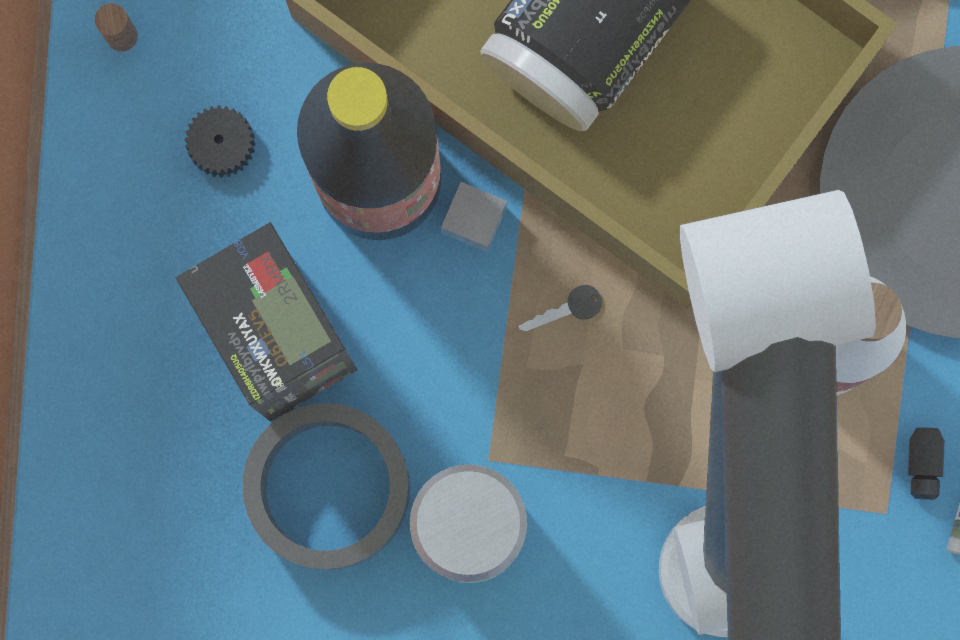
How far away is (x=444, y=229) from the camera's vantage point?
1798 mm

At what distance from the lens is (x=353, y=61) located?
5.987 ft

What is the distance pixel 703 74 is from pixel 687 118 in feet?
0.095

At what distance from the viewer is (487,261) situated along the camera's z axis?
5.980 ft

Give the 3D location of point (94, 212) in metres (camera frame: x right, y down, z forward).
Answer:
(-0.234, -0.065, 1.826)

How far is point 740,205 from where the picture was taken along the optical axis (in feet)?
5.976

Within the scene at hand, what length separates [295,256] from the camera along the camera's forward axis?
1823mm

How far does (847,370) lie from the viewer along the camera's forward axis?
1.665 metres

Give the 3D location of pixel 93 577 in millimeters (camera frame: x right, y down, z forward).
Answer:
(-232, 155, 1806)

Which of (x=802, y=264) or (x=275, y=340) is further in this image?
(x=275, y=340)

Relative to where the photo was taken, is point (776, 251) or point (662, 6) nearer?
point (776, 251)

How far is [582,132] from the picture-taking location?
1.826 m

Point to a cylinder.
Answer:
(116,27)

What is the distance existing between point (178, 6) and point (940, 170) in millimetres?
475

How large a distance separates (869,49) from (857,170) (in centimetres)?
8.9

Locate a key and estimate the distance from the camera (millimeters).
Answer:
(573, 306), 1816 millimeters

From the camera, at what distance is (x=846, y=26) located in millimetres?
1809

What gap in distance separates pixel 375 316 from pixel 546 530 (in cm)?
16.6

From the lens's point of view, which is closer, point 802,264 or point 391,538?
point 802,264
